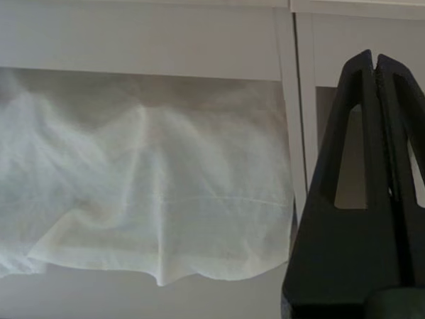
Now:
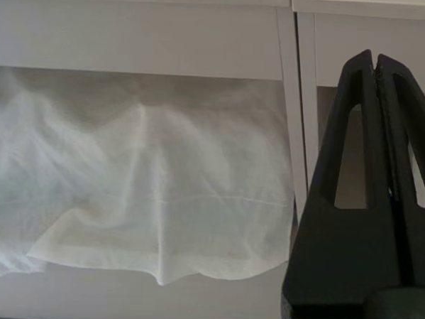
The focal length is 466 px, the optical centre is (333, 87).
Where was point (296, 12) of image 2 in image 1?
[294, 13]
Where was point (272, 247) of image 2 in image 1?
[272, 247]
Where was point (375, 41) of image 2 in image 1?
[374, 41]
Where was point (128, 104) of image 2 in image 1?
[128, 105]
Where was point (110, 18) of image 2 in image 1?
[109, 19]
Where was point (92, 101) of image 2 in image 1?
[92, 103]
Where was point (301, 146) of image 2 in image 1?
[300, 146]
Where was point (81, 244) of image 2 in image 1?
[81, 245]
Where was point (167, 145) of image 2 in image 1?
[166, 146]
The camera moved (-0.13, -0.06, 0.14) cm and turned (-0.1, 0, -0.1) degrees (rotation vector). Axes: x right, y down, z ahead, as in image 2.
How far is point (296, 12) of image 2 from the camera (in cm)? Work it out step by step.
Match in image 1: (294, 13)
Lens distortion: small
With the camera's turn undone = (294, 13) rotated by (0.1, 0, 0.1) degrees = (294, 12)
Shift in x = 294 - 296 = -2 px, too small to triangulate
Depth by eye ~ 38.9 cm
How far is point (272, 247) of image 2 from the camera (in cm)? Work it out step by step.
Match in image 1: (272, 247)
Lens distortion: small
With the camera's turn undone = (272, 247) rotated by (0.1, 0, 0.1) degrees = (272, 246)
Shift in y = 246 - 247 = -1 px, too small to triangulate
Depth by eye ~ 71.6 cm
